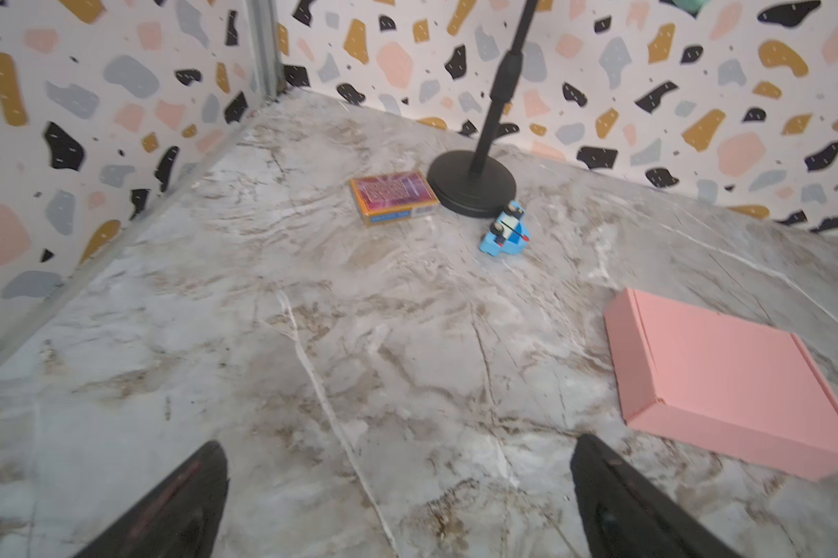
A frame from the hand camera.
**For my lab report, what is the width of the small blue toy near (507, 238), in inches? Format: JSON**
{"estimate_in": 1.7}

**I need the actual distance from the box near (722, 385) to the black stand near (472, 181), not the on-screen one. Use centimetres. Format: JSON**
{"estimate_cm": 28.6}

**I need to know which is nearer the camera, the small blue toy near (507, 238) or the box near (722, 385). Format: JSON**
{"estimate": "box"}

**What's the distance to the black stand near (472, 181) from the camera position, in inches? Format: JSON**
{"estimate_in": 16.8}

